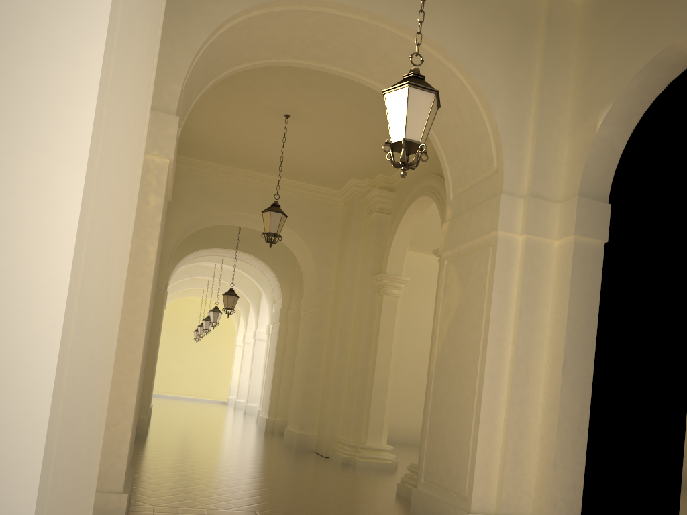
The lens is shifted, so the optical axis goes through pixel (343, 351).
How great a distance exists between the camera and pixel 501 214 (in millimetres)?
6615

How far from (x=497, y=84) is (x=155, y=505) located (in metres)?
6.25

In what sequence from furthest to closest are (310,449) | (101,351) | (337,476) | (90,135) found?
(310,449), (337,476), (101,351), (90,135)

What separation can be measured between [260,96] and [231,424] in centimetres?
1219

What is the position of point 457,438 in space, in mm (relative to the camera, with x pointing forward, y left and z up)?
(6909, -1345, -1024)

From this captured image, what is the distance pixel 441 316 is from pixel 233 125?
6688mm

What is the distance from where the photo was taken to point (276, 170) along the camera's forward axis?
1397cm

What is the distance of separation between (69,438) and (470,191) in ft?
22.1

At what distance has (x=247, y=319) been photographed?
31.6 meters

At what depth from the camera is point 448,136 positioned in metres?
7.61

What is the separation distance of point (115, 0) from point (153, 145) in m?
4.61

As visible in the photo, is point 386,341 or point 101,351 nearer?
point 101,351

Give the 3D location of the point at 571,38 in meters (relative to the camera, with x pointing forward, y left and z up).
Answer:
(6.89, -2.68, 3.67)

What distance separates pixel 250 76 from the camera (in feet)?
32.1

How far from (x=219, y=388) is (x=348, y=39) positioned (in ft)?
115

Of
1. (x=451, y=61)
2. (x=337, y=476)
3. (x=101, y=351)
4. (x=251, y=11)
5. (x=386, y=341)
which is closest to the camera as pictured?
(x=101, y=351)

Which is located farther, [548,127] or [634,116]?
[548,127]

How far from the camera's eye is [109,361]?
230 cm

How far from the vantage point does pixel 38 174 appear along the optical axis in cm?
117

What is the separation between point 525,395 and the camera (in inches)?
258

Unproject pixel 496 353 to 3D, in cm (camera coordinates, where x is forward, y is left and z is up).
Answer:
(658, -171, -2)

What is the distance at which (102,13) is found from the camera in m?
1.21

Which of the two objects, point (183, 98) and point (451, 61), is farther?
point (451, 61)
